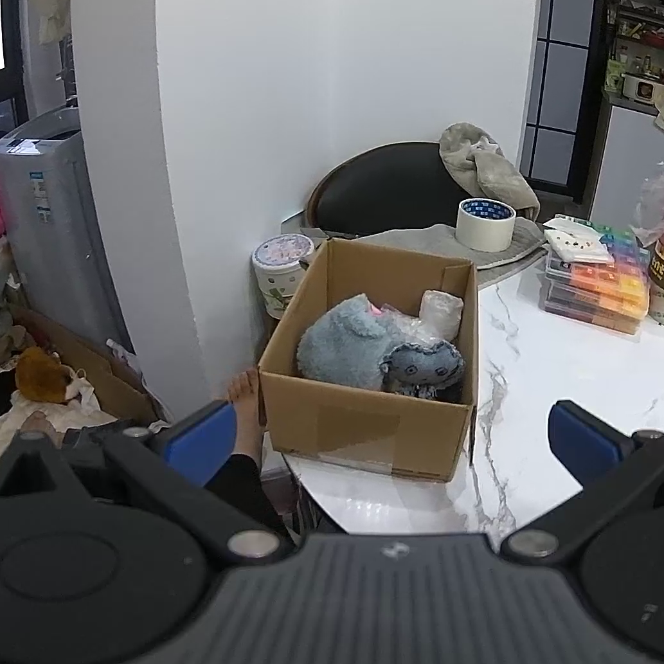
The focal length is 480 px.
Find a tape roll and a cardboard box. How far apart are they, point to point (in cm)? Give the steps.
Tape roll: at (473, 222), depth ~ 66.0 cm
Cardboard box: at (373, 430), depth ~ 32.6 cm
Gap in the image plane ~ 23.2 cm
Depth gap = 66.0 - 32.6 = 33.4 cm
Total distance = sqrt(gap in the image plane**2 + depth gap**2) = sqrt(23.2**2 + 33.4**2) = 40.7 cm
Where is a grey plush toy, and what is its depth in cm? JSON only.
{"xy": [416, 370], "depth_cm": 36.7}
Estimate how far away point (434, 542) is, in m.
0.06
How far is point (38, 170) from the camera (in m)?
0.94
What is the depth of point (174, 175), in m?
0.69
